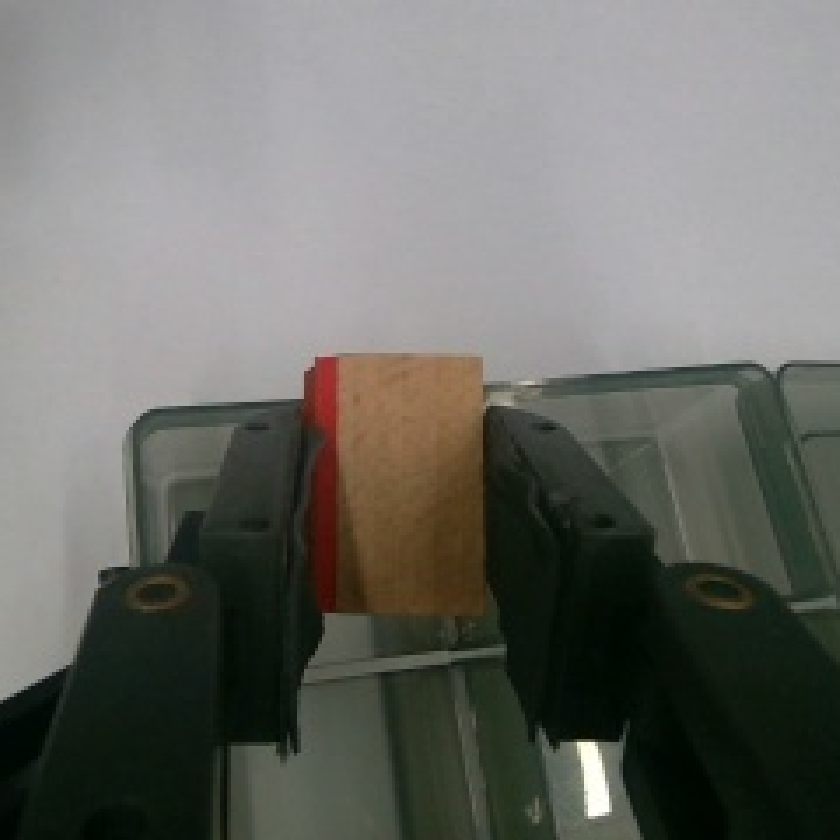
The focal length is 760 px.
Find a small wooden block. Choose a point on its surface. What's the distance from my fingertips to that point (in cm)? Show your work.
Where the fingertips would meet: at (391, 464), depth: about 11.2 cm
Small wooden block: at (390, 404), depth: about 8.8 cm
Forward = object depth - fingertip depth = 8.8 - 11.2 = -2.4 cm
Right of the fingertips: about -0.2 cm
Down from the fingertips: about -0.8 cm
Total distance = sqrt(forward^2 + right^2 + down^2) = sqrt((-2.4)^2 + (-0.2)^2 + (-0.8)^2) = 2.5 cm
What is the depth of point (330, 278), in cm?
19.8
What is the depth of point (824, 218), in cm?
22.6
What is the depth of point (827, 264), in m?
0.221
